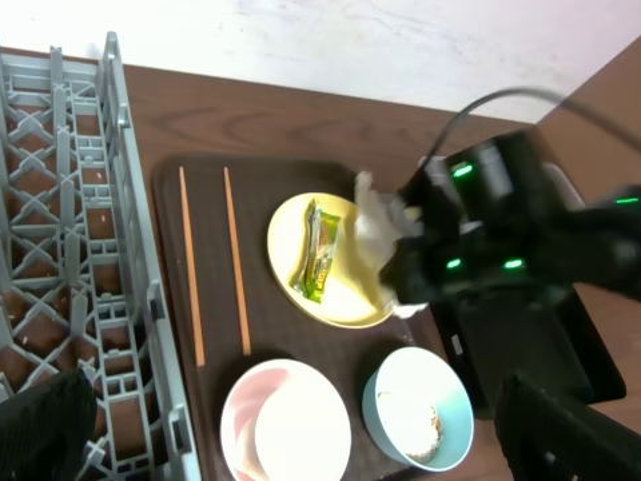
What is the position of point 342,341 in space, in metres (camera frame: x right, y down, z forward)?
(0.024, 0.114, 0.495)

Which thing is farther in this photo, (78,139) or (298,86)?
(298,86)

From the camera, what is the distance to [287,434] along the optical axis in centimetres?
40.6

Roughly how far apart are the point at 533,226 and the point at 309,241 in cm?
26.5

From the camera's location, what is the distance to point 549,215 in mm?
329

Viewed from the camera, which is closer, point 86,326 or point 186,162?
point 86,326

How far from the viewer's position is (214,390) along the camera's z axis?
0.398m

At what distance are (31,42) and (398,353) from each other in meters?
0.563

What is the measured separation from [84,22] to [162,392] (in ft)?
1.474

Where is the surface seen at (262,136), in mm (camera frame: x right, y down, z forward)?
(-83, -146, 608)

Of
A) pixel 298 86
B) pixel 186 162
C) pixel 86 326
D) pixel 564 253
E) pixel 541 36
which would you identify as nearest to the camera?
pixel 564 253

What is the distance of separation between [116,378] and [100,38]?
419 millimetres

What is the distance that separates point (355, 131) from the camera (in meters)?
0.716

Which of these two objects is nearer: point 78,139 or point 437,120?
point 78,139

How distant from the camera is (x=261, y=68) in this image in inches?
25.44

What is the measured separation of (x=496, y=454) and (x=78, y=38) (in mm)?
706

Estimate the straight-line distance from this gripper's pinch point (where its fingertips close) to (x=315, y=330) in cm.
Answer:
39.6

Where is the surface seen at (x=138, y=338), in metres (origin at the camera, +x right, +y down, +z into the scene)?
(-0.164, 0.088, 0.377)

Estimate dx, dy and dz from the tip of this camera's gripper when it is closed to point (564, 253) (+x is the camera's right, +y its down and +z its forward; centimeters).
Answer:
(17.2, -2.5, 20.9)

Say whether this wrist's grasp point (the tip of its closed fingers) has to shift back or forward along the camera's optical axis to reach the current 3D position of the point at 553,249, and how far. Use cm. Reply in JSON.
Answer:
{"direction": "forward", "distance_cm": 21.5}

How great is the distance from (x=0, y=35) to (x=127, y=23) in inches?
5.61

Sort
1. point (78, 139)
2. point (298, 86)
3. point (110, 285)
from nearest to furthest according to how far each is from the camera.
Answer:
point (110, 285) → point (78, 139) → point (298, 86)

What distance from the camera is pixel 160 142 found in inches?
20.57

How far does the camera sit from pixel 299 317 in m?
0.485

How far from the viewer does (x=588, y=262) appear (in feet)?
0.962

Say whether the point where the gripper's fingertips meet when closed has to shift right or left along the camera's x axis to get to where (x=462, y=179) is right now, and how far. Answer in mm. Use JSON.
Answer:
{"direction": "right", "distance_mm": 119}

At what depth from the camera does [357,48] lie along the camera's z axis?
67.6 centimetres
